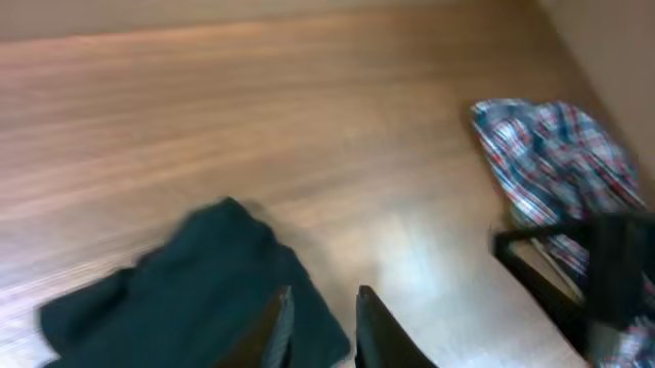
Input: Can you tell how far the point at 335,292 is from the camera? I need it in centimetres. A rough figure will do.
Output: 33 cm
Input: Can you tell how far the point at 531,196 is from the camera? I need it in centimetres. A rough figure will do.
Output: 43 cm
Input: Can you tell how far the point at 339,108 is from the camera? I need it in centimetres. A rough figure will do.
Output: 40 cm
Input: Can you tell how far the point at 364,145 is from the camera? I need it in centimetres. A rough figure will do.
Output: 40 cm
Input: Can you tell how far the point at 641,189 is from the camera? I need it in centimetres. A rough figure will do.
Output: 52 cm
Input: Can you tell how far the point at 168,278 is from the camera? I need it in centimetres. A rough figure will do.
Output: 27 cm
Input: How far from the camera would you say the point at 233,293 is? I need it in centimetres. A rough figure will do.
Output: 28 cm
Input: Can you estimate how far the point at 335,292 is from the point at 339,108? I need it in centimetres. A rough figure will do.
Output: 21 cm
